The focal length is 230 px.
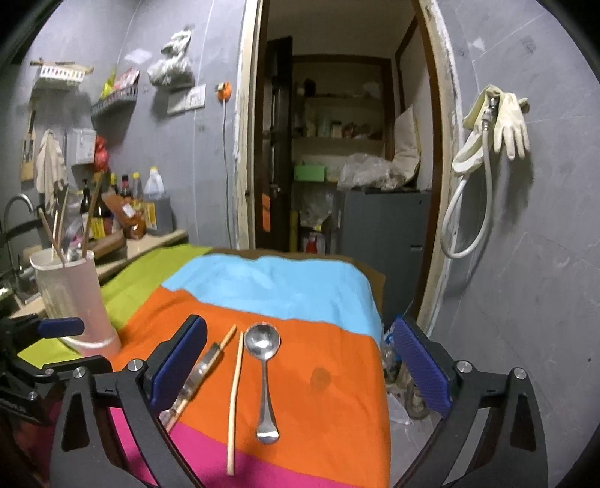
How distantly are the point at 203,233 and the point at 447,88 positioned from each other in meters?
1.032

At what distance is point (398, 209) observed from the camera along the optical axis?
1.022 metres

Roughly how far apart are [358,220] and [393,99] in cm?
130.6

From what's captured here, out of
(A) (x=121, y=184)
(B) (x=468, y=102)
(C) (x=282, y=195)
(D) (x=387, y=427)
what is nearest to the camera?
(D) (x=387, y=427)

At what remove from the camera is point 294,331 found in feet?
0.901

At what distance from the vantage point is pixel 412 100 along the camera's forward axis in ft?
3.891

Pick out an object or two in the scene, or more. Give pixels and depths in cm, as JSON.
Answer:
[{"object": "cloth", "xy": [338, 375], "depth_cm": 20.8}]

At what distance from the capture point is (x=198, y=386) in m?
0.186

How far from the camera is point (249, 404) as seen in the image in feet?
0.565

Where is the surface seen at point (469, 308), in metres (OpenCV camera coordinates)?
(0.612, 0.203, 0.633)

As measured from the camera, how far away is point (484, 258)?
1.881 feet

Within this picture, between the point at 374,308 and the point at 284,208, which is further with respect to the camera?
the point at 284,208

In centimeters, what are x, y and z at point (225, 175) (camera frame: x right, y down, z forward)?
(-24.3, -25.2, 72.4)

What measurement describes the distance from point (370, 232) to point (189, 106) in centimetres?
94.8

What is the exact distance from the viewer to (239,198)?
0.745 metres

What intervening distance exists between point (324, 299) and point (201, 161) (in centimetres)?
65.6

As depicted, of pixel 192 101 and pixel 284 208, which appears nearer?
pixel 192 101

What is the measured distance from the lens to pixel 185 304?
320 mm
